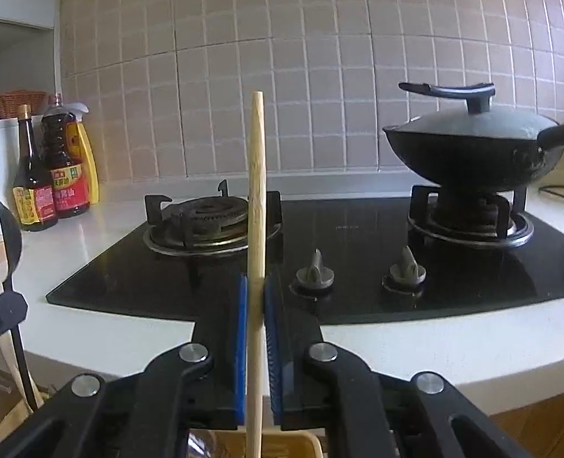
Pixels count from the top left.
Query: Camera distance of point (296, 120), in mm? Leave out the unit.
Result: 744
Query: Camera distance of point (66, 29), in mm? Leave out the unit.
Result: 688
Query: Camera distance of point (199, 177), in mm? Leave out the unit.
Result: 804
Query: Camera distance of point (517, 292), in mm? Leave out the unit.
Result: 308
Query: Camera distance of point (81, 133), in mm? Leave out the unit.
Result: 733
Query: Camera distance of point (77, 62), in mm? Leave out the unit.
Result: 721
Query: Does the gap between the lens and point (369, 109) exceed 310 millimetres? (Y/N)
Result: Y.
